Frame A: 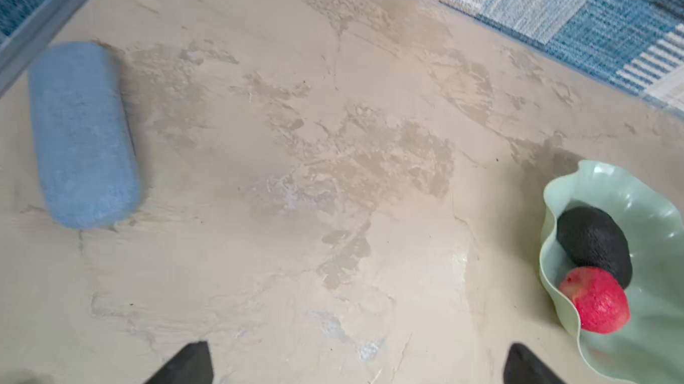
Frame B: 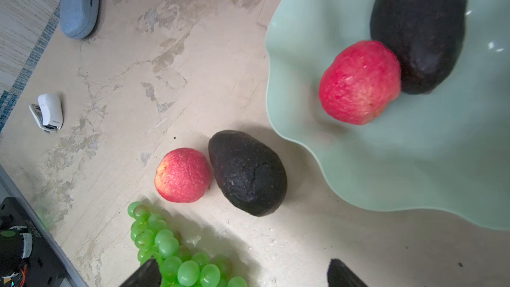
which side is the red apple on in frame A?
right
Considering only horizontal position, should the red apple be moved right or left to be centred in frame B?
left
